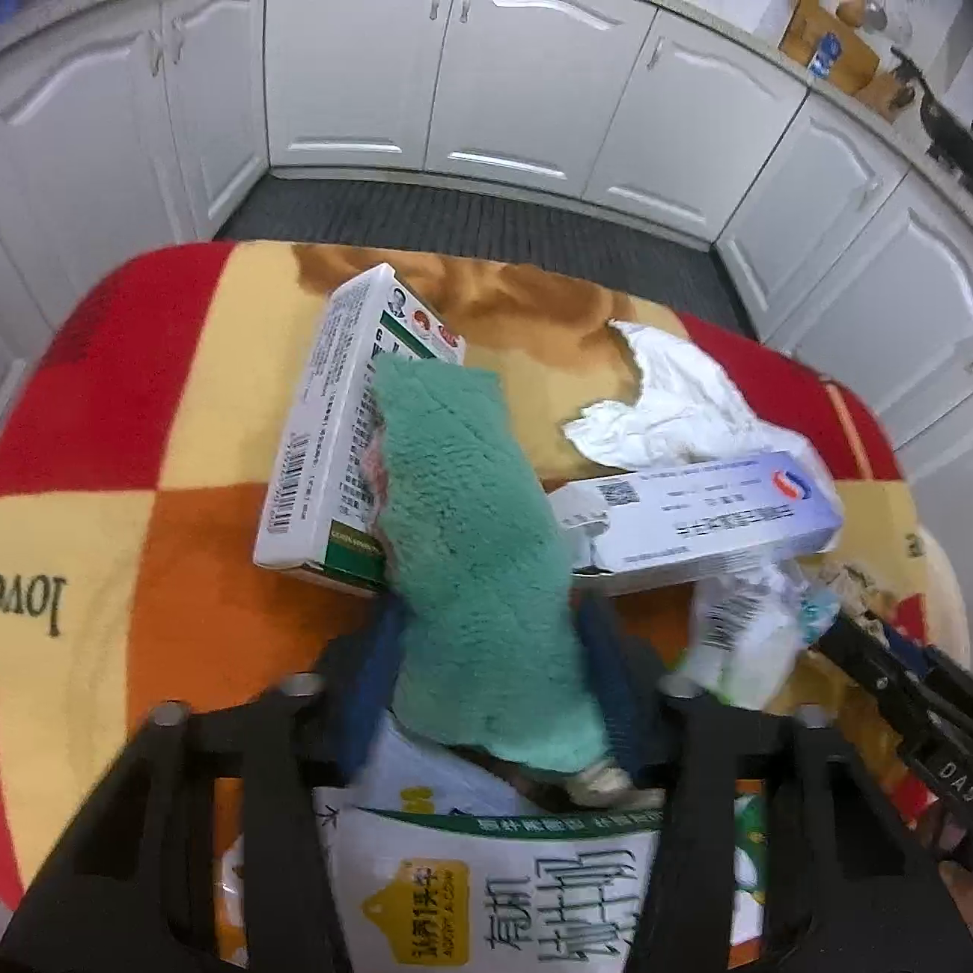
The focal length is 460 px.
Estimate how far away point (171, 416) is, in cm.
16.1
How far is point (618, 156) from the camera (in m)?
0.986
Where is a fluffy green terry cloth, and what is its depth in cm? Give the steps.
Position in the image: (480, 566)
Edges: (393, 581), (563, 545)
Span in pixels = √((563 - 393)² + (581 - 545)²) = 174 px
Real span ≈ 4.1 cm
Distance = focal length × real span / span in pixels = 460 × 4.1 / 174 = 10.8 cm
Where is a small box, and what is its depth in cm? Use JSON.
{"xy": [314, 525], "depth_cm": 10.8}
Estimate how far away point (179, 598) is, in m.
0.134
